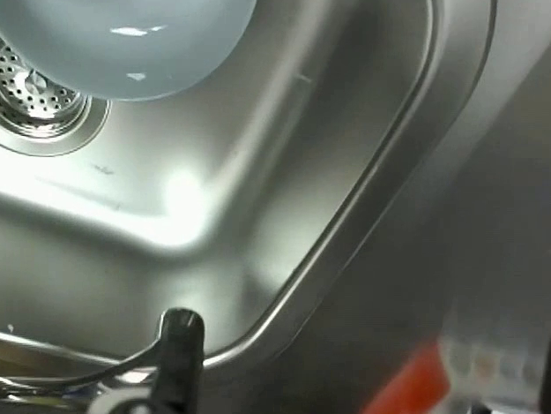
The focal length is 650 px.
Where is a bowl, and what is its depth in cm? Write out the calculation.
Pixel: (134, 37)
Edge pixels: (2, 37), (241, 37)
Apparent size = 241 − 2 = 239 px
Real size ≈ 16.8 cm
Depth = focal length × real size / apparent size = 650 × 16.8 / 239 = 45.7 cm
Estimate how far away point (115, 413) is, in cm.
11.5
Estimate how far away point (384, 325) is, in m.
0.613
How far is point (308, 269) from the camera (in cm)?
46.2
